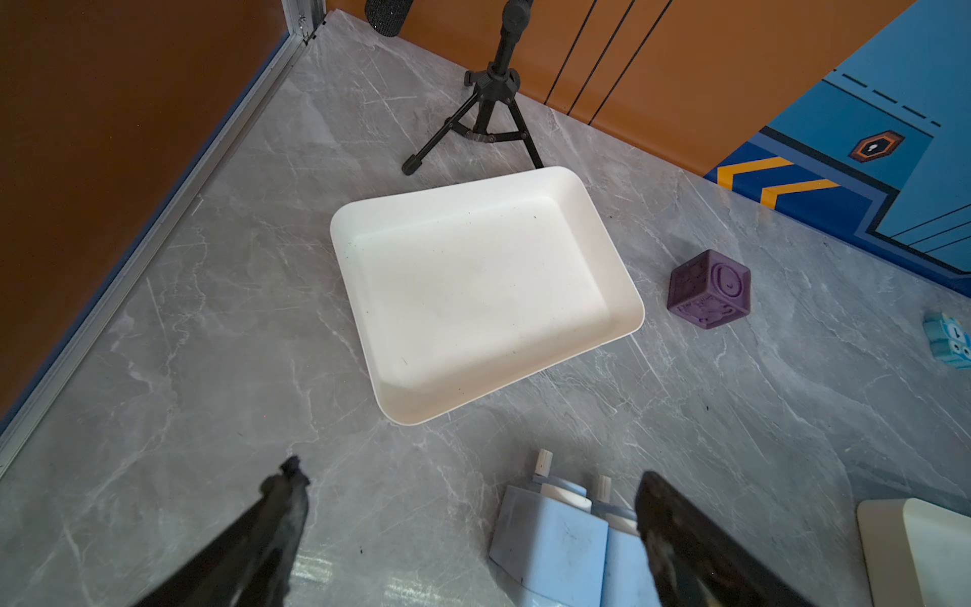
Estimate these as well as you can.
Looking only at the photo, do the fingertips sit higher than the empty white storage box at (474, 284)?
no
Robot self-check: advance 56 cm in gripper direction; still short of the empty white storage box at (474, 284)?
no
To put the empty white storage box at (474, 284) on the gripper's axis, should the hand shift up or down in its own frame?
down
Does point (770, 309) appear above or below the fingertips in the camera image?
above
